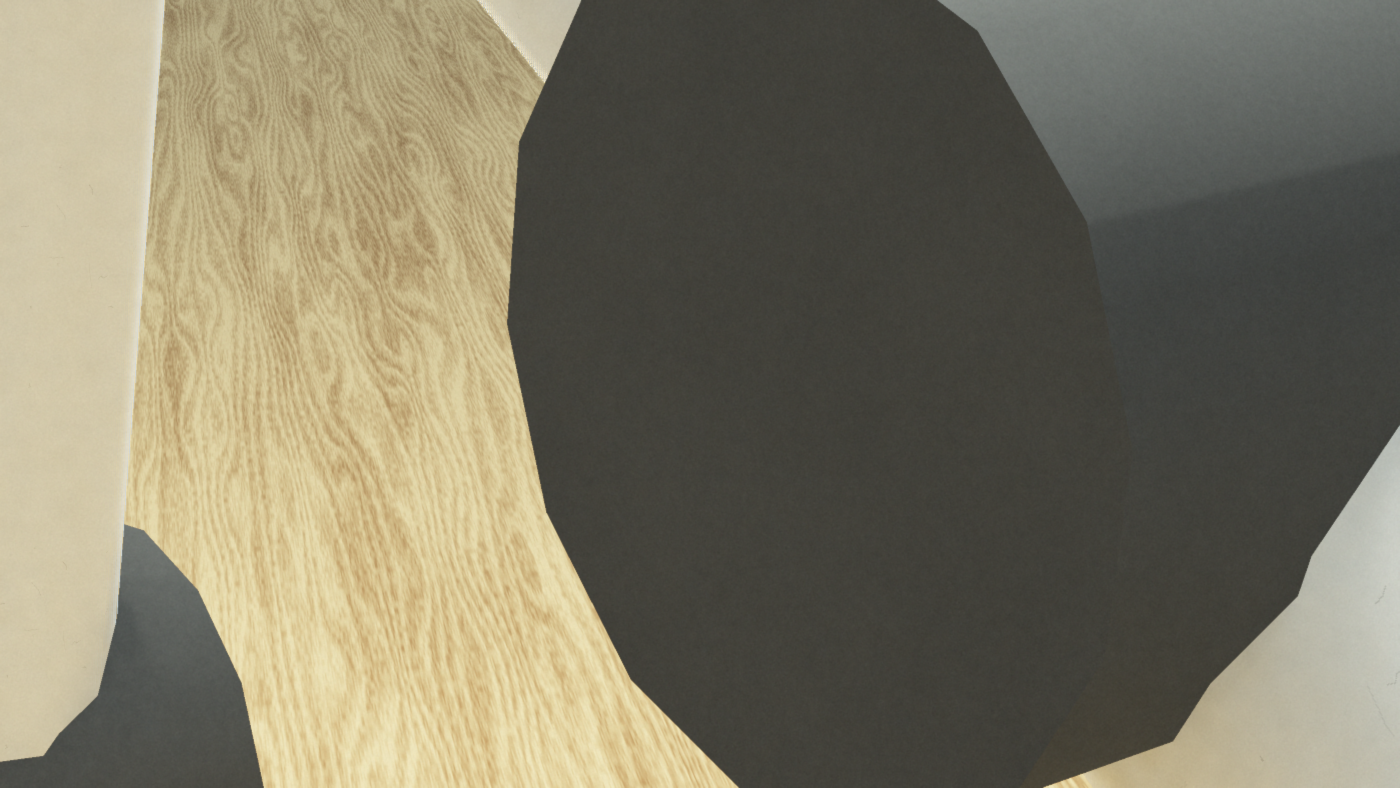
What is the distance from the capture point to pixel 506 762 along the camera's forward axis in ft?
3.854

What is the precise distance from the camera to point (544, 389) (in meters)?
0.396

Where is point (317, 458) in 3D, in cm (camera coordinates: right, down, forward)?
(-15.8, 2.7, 156.4)

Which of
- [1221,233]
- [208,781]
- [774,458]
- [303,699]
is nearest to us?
[1221,233]

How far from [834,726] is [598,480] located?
40mm

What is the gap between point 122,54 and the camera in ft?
2.091

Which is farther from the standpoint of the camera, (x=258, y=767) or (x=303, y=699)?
(x=303, y=699)

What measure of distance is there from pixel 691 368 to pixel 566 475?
26 millimetres

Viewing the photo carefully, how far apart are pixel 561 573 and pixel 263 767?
0.218 m

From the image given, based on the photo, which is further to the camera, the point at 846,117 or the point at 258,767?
the point at 258,767

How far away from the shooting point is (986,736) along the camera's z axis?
35.2 centimetres

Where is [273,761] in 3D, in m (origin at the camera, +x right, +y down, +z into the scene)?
(-0.133, 0.115, 1.188)

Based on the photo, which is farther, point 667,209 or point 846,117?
point 667,209

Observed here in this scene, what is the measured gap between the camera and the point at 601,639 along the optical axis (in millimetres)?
1295

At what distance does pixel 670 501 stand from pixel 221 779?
347 millimetres

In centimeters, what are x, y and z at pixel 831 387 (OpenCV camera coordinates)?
(1.2, -0.1, 36.0)

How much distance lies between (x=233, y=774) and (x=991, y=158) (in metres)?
0.406

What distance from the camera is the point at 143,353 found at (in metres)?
1.780

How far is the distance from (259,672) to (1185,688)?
0.948 meters

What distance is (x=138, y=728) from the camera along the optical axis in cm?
70.3

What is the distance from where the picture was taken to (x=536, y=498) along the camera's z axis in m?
1.482

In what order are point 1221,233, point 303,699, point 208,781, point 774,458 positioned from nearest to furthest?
point 1221,233, point 774,458, point 208,781, point 303,699

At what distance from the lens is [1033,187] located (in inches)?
13.11
